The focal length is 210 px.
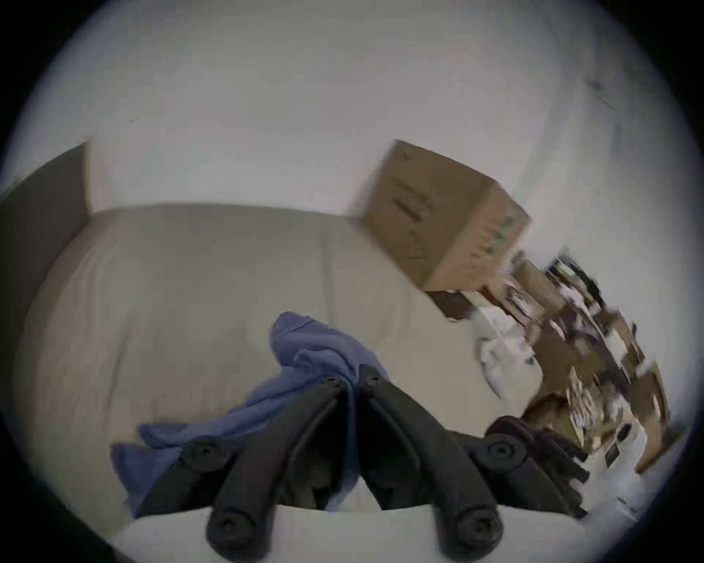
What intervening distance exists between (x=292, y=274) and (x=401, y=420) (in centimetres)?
58.0

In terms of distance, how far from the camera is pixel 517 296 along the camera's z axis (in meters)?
1.066

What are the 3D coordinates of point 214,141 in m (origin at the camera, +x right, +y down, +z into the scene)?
(-0.554, -0.567, 0.592)

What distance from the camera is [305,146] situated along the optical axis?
77.4cm

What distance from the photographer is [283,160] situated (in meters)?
0.781

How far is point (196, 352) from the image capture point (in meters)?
0.321

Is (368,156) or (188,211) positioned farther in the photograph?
(368,156)

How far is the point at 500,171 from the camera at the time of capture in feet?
3.803

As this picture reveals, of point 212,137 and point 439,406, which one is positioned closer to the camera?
point 439,406

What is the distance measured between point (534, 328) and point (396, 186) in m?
1.113

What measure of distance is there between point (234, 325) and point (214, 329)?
1.84 inches

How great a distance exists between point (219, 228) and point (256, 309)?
0.413 metres

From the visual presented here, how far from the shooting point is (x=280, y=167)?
2.615 ft

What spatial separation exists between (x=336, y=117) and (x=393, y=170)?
382 mm

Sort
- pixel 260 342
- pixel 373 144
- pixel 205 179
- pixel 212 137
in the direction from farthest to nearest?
pixel 373 144 > pixel 205 179 > pixel 212 137 > pixel 260 342

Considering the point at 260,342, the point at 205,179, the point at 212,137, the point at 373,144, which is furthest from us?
the point at 373,144

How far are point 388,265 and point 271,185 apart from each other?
24.99 inches

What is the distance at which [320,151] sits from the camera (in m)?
0.814

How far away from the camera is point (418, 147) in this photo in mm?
781

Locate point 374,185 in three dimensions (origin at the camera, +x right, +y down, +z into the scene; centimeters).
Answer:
(11.9, -52.1, 103.7)

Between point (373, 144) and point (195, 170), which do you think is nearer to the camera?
point (195, 170)

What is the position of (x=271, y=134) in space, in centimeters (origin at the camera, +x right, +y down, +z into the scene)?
(-33.3, -61.2, 67.9)

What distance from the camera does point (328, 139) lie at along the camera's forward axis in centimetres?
78.8
